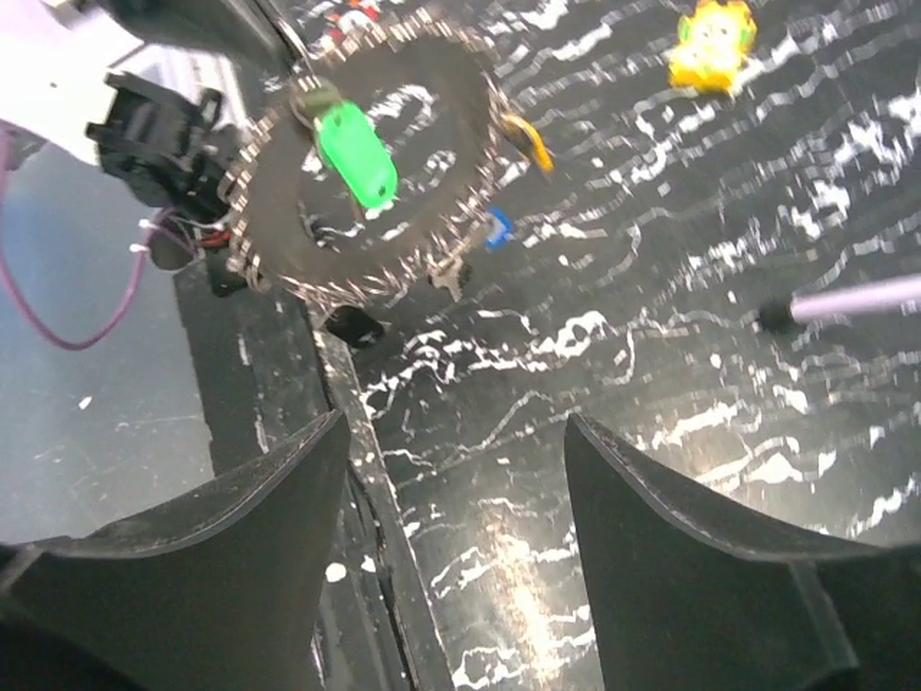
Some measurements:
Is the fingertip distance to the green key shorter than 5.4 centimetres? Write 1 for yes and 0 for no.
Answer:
0
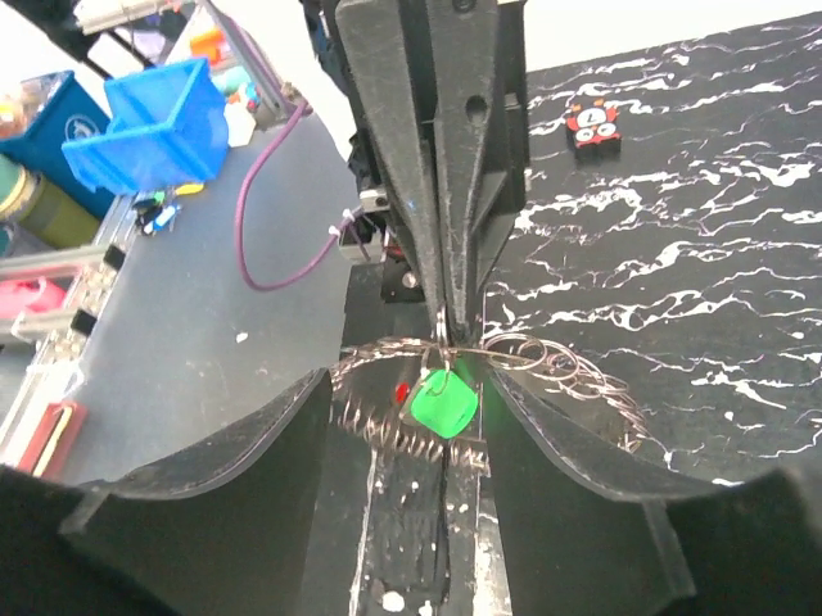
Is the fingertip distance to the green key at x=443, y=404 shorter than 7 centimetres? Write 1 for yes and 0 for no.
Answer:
1
